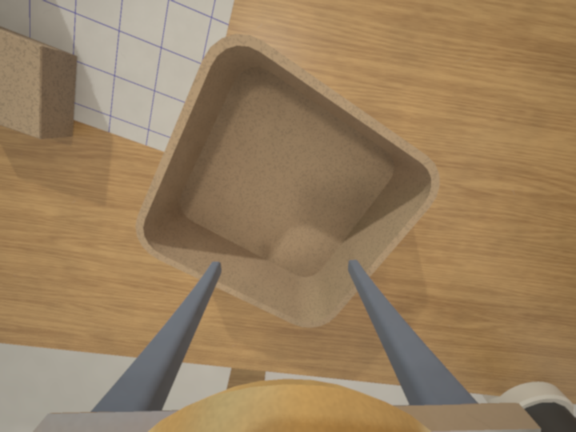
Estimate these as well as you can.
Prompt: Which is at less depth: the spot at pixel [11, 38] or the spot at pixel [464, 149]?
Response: the spot at pixel [11, 38]

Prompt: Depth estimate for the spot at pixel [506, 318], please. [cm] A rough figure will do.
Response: 31 cm

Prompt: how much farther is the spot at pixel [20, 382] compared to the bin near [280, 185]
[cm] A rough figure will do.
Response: 122 cm

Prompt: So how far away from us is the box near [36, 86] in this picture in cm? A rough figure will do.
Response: 19 cm

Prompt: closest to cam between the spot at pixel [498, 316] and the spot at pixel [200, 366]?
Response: the spot at pixel [498, 316]

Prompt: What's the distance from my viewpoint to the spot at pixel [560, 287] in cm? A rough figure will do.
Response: 29 cm

